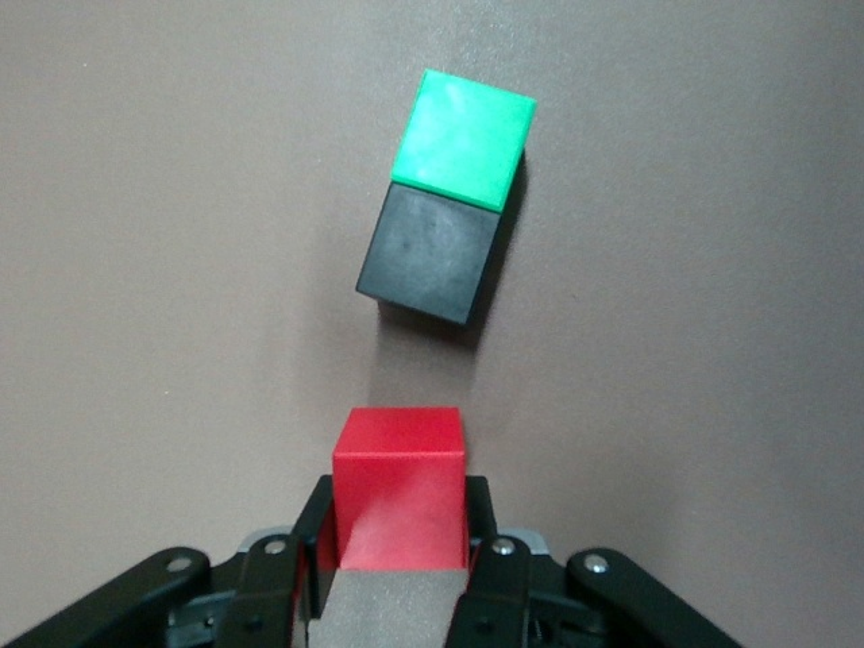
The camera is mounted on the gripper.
The black cube @ 428,254 lies at a distance from the red cube @ 400,473 of about 7 cm.
Width-wise, the red cube @ 400,473 comes in at 3 cm.
The z-distance from the camera to the green cube @ 463,138 is 16 cm.
